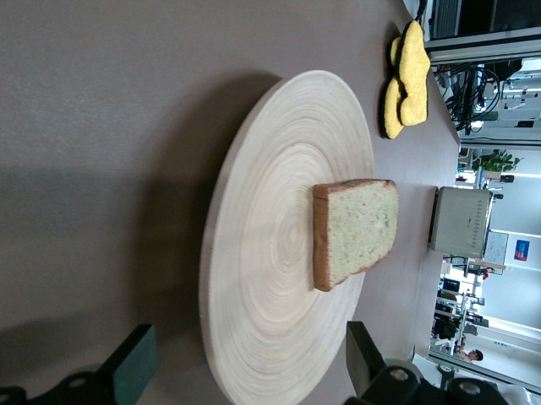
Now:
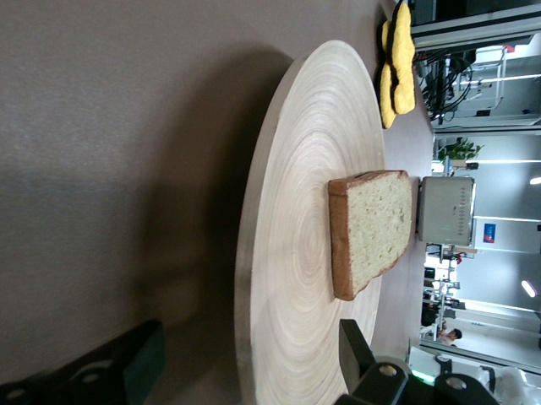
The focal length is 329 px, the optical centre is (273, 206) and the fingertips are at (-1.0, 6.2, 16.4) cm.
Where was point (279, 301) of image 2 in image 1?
[253, 281]
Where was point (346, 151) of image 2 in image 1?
[333, 160]
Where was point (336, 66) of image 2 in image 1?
[317, 89]
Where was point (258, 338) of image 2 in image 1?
[222, 304]
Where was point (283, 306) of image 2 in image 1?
[257, 286]
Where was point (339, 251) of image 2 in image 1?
[319, 247]
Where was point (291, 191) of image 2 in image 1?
[271, 192]
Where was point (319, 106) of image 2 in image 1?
[302, 122]
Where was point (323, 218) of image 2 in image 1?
[306, 217]
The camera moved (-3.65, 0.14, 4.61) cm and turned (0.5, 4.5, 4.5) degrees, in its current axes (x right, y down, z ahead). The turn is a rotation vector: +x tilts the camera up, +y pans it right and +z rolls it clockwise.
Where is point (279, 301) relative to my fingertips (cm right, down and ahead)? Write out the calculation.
Match in image 1: (253, 281)
Lens distortion: small
Without the rotation = (253, 281) rotated by (-0.5, -4.5, -4.5) degrees = (233, 287)
Shift in x = 233 - 279 = -46 px
Pixels from centre = 233 - 273 = -40 px
Depth = (focal length · move right - pixels from centre · move ahead) / shift = (329 · (-3.65) - (-40) · 4.61) / (-46) = (-1200.85 - (-184.4)) / (-46) = -1016.45 / (-46) = 22.1 cm
Right of the camera = (x - centre x) · depth / focal length = (279 - 273) · 22.1 / 329 = 0.4 cm
Down from the camera = (y - centre y) · depth / focal length = (301 - 206) · 22.1 / 329 = 6.4 cm
Offset = (right, down, depth) - fingertips = (0.4, 6.4, 22.1) - (-1.0, 6.2, 16.4) = (1.4, 0.2, 5.7) cm
Between the fingers? no
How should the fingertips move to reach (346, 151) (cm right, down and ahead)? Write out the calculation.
Match in image 1: (333, 160)
Lens distortion: small
Without the rotation = (333, 160) rotated by (-0.5, -4.5, -4.5) degrees = (303, 160)
Shift in x = 303 - 346 = -43 px
Pixels from centre = 303 - 273 = 30 px
Depth = (focal length · move right - pixels from centre · move ahead) / shift = (329 · (-3.65) - 30 · 4.61) / (-43) = (-1200.85 - 138.3) / (-43) = -1339.15 / (-43) = 31.1 cm
Right of the camera = (x - centre x) · depth / focal length = (346 - 273) · 31.1 / 329 = 6.9 cm
Down from the camera = (y - centre y) · depth / focal length = (151 - 206) · 31.1 / 329 = -5.2 cm
Offset = (right, down, depth) - fingertips = (6.9, -5.2, 31.1) - (-1.0, 6.2, 16.4) = (7.9, -11.4, 14.7) cm
Between the fingers? no
